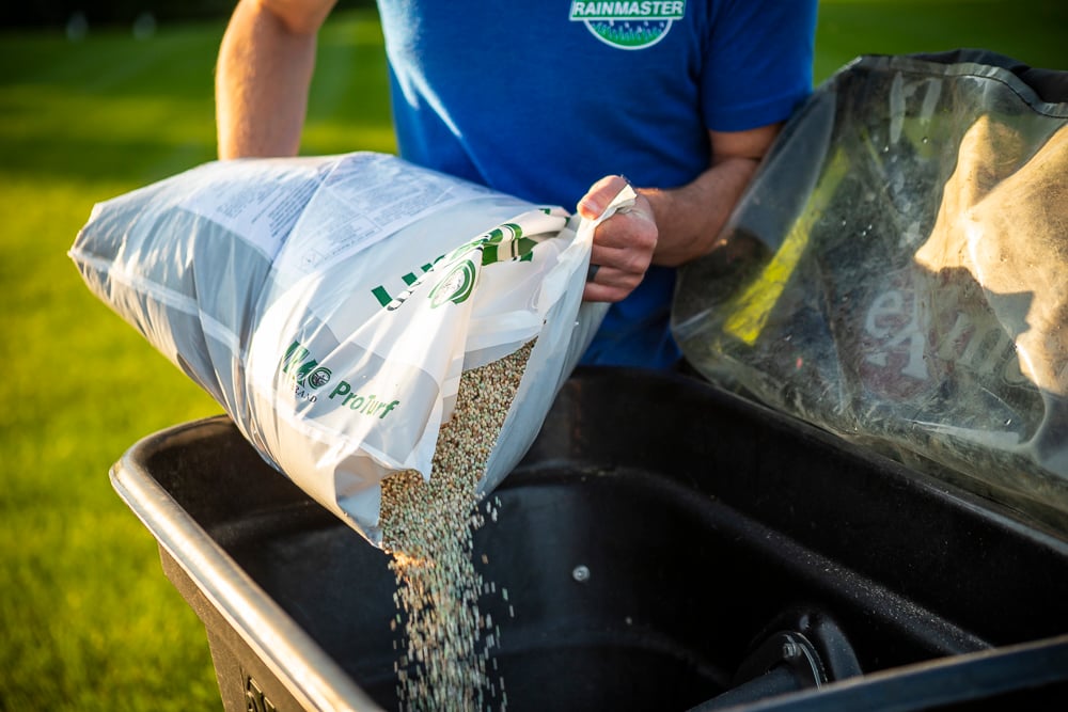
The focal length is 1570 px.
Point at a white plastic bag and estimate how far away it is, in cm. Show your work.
Position in the image: (344, 306)
Opposite edges: (71, 255), (587, 341)
Size in the image = sqrt((587 - 71)^2 + (341 - 255)^2) = 523 px
Real size ≈ 46.0 cm
Distance = focal length * real size / size in the image = 1570 * 46.0 / 523 = 138.1 cm
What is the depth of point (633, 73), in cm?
159.2
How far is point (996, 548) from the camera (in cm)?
129.5
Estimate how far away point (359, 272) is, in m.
1.365
